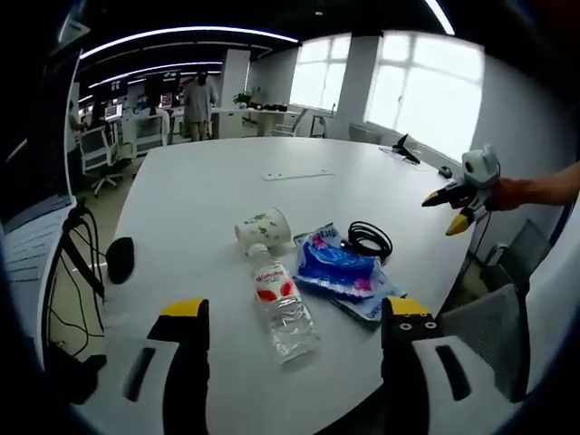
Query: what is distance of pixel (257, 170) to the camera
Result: ~64.7 centimetres
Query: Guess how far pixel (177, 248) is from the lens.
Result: ~30.6 centimetres
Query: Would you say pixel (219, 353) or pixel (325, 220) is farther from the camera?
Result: pixel (325, 220)
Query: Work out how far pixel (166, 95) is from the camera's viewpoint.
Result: ~211.7 centimetres
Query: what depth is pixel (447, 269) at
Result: ~35.9 centimetres
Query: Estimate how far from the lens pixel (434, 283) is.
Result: ~32.2 centimetres
